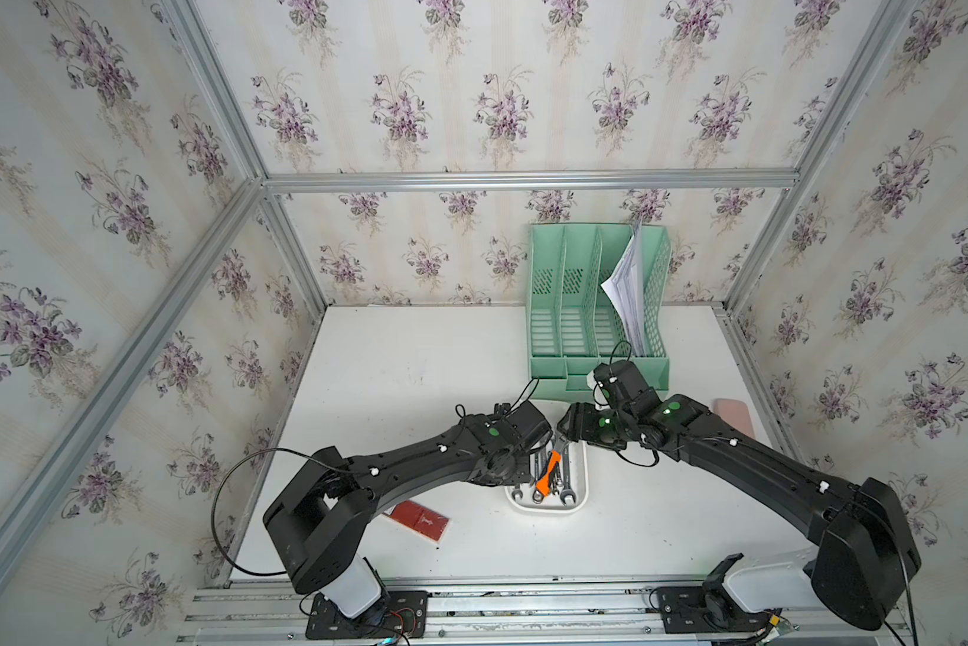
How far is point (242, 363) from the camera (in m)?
0.93
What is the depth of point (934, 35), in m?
0.69
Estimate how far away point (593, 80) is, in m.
0.85
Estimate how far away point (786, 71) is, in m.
0.83
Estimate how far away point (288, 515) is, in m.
0.46
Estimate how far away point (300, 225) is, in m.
1.07
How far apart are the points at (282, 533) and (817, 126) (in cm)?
118.1
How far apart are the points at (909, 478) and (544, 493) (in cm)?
63.4
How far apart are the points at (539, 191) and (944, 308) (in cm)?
77.8
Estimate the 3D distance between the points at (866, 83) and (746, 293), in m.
0.54
